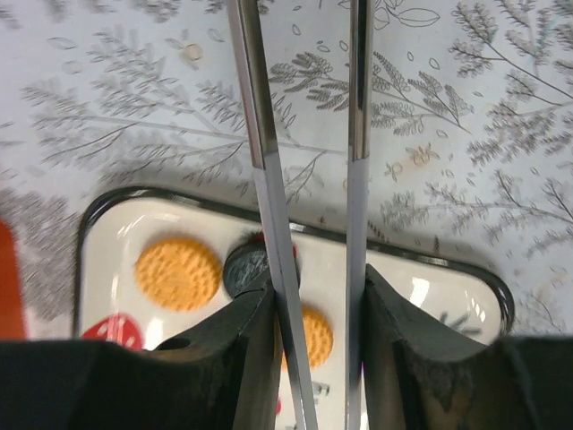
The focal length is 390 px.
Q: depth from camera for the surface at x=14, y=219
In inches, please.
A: 10 in
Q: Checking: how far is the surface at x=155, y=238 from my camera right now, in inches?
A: 9 in
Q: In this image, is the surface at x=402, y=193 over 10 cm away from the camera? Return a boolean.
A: true
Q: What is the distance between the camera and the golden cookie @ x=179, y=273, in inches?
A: 9 in
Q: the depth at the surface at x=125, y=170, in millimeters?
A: 227 mm
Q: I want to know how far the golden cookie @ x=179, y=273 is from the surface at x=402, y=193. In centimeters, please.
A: 14 cm
